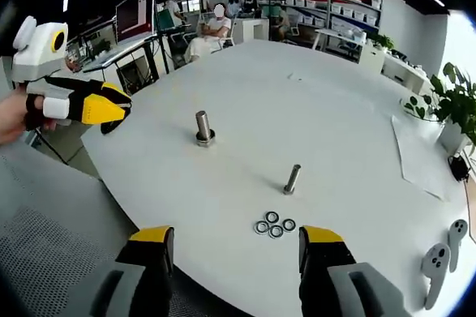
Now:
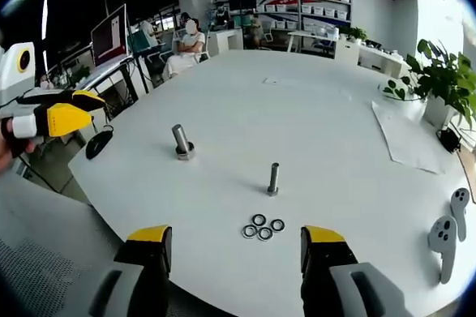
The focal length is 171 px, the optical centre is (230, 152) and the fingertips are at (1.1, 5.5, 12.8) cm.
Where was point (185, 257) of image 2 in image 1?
[194, 246]
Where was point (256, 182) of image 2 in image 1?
[273, 179]
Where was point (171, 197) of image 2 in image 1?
[186, 183]
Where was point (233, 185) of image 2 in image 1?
[249, 179]
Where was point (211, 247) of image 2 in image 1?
[221, 239]
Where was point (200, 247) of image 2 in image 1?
[211, 238]
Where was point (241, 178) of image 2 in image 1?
[258, 174]
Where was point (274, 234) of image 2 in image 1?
[285, 233]
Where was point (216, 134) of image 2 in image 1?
[237, 125]
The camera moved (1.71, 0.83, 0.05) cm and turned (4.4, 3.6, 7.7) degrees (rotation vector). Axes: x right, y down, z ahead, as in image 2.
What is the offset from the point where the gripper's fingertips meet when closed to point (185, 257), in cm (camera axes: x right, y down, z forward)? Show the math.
Same point in image 1: (194, 246)
Lens distortion: too large to triangulate
Depth ≈ 18.5 cm
Right of the camera ≈ -5.8 cm
Down from the camera ≈ 13.5 cm
Offset = (right, down, depth) - fingertips = (-5.8, 13.5, 18.5) - (1.1, 5.5, 12.8) = (-6.9, 8.0, 5.7) cm
Between the fingers? no
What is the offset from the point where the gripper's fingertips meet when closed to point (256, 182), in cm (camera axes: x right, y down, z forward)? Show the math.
Same point in image 1: (273, 179)
Lens distortion: too large to triangulate
Depth ≈ 26.1 cm
Right of the camera ≈ 4.1 cm
Down from the camera ≈ 4.5 cm
Offset = (right, down, depth) - fingertips = (4.1, 4.5, 26.1) - (1.1, 5.5, 12.8) = (3.0, -1.0, 13.3) cm
Between the fingers? no
